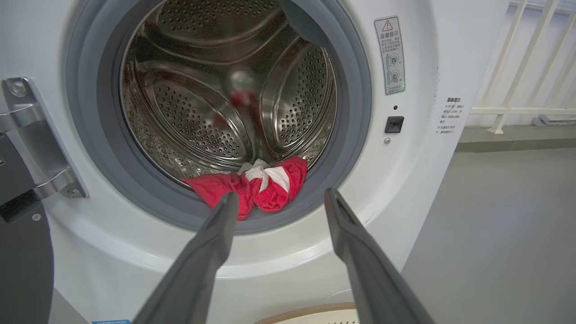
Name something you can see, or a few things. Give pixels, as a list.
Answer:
- steel drum (203, 112)

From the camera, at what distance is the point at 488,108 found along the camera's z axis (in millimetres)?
1132

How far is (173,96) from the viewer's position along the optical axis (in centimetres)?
47.9

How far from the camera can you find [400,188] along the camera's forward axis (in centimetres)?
30.0

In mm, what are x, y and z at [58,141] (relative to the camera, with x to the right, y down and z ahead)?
(-227, -15, 209)

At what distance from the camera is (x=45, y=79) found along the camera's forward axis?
18.5cm

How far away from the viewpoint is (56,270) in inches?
10.83

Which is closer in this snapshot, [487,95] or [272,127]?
[272,127]

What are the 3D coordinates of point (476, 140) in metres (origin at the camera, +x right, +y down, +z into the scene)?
(1.030, -0.088, 1.165)

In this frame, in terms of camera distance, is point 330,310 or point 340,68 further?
point 330,310

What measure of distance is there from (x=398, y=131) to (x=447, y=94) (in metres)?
0.07

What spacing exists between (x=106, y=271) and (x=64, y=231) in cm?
8.3

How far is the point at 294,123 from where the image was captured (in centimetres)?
55.1

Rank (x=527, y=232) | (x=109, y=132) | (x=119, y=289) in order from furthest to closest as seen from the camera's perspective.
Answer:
(x=527, y=232) → (x=119, y=289) → (x=109, y=132)

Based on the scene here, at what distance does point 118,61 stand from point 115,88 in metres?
0.03

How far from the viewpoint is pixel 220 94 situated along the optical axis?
0.51 metres

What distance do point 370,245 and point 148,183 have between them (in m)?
0.29

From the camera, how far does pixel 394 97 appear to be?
0.25 metres
